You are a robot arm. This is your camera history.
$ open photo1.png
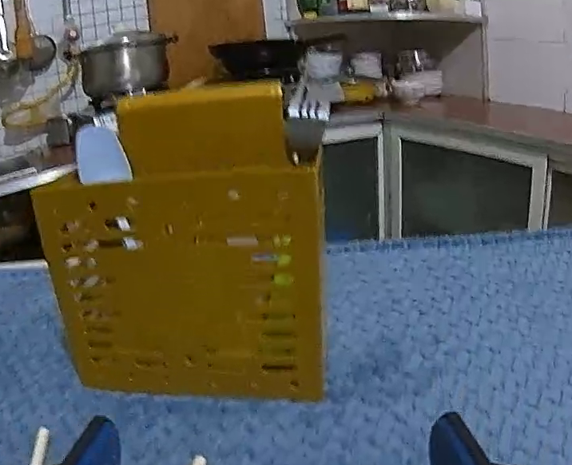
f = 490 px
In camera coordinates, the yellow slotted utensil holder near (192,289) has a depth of 10 inches.
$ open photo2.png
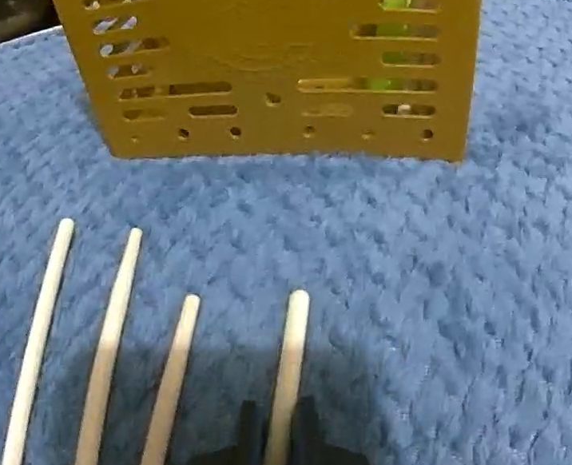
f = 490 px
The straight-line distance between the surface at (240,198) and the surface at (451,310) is 3 inches.
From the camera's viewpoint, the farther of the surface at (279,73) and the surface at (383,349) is the surface at (279,73).
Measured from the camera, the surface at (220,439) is 5 inches away.
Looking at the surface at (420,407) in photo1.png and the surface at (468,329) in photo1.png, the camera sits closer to the surface at (420,407) in photo1.png.
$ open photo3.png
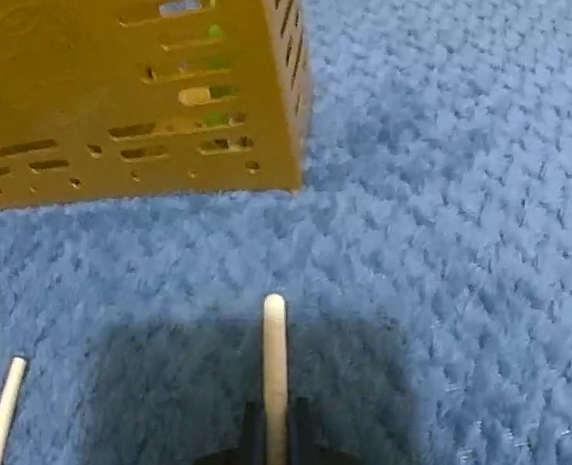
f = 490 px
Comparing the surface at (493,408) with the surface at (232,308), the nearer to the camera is the surface at (493,408).
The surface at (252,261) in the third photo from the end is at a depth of 9 inches.
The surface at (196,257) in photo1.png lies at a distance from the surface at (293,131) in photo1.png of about 4 inches.
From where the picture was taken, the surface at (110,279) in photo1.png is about 10 inches away.
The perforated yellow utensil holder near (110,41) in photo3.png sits 5 inches from the camera.
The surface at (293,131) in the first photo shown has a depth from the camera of 11 inches.
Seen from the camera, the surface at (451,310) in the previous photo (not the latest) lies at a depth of 5 inches.
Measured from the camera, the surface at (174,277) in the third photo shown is 6 inches away.
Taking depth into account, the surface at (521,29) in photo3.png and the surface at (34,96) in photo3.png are 9 inches apart.
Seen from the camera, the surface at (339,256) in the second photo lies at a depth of 6 inches.
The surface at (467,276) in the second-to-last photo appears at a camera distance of 6 inches.
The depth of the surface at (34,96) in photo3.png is 6 inches.
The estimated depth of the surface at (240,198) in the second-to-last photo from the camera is 7 inches.
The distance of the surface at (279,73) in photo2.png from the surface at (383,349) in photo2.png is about 4 inches.
